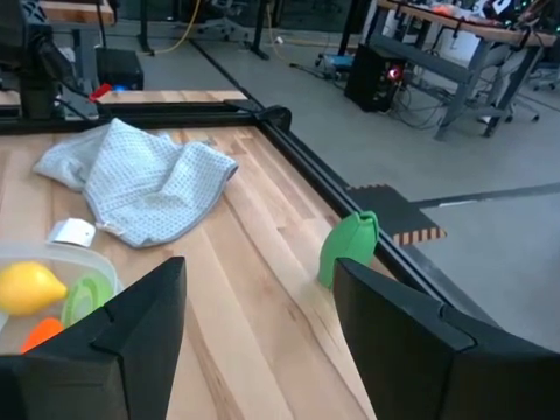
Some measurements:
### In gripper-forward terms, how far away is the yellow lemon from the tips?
Roughly 165 mm

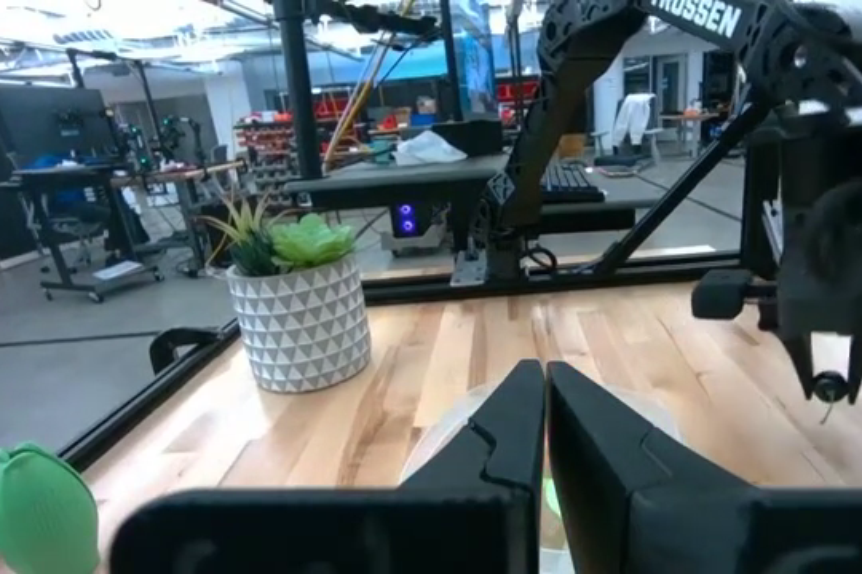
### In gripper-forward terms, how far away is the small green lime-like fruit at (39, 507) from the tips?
Roughly 148 mm

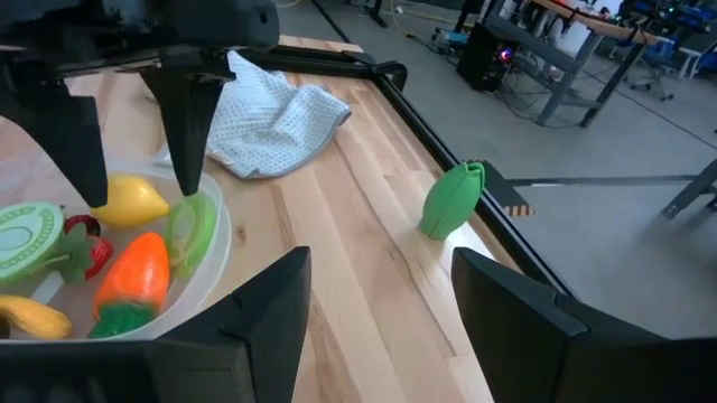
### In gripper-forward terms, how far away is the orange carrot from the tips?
Roughly 98 mm

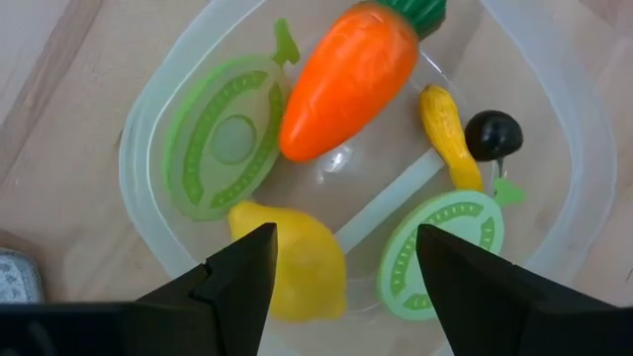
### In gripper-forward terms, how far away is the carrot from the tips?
Roughly 44 mm

